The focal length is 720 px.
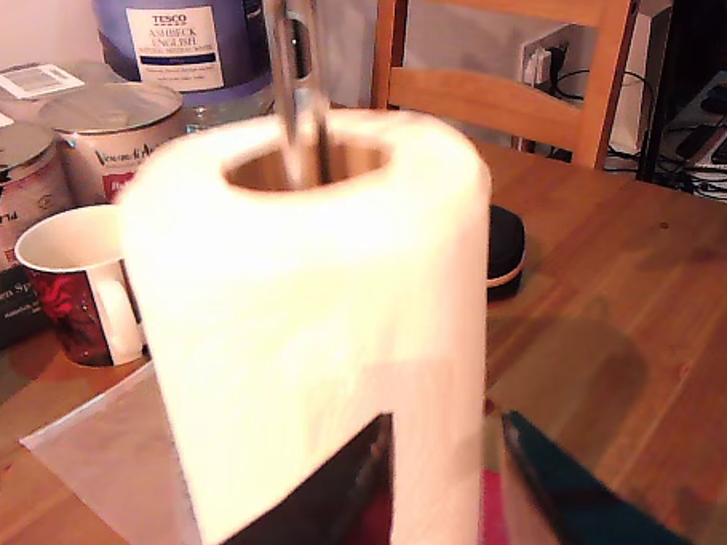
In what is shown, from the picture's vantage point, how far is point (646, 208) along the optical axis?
633mm

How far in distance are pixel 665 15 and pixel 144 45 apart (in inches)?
43.57

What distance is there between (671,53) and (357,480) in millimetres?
1331

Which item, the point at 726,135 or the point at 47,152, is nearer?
the point at 47,152

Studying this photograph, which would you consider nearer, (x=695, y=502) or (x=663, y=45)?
(x=695, y=502)

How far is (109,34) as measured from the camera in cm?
67.3

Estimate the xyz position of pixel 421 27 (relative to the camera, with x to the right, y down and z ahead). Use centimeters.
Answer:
(9.0, -38.0, 112.5)

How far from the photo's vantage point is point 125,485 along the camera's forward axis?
40.3 centimetres

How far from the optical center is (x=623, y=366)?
0.46 m

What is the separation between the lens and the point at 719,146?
1.50m

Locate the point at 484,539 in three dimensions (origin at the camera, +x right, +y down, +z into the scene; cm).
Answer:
(6.1, 13.3, 35.7)

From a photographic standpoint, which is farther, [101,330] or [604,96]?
[604,96]

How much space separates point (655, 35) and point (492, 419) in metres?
1.19

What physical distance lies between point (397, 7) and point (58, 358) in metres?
0.61

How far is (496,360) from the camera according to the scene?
471 mm

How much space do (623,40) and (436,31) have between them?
472 millimetres

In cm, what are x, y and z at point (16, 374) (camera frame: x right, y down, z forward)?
(-22.3, 6.6, 49.0)

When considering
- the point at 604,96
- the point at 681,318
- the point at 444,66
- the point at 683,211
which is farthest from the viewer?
the point at 444,66

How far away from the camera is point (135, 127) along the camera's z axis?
20.76 inches

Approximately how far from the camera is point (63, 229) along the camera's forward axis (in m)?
0.50

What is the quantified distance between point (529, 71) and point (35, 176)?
111.2cm

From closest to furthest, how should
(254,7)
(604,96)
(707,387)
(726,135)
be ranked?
1. (707,387)
2. (254,7)
3. (604,96)
4. (726,135)

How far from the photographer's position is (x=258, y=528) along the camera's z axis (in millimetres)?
92
